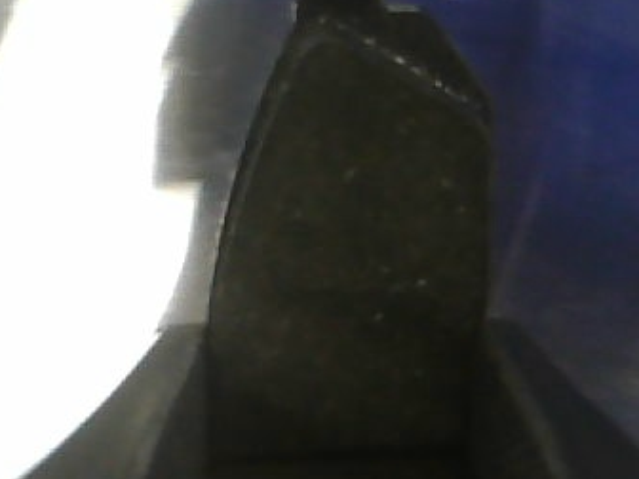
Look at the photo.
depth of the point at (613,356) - 14.8 inches.
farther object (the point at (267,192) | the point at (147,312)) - The point at (147,312).
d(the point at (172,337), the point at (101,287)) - 11.5 inches.
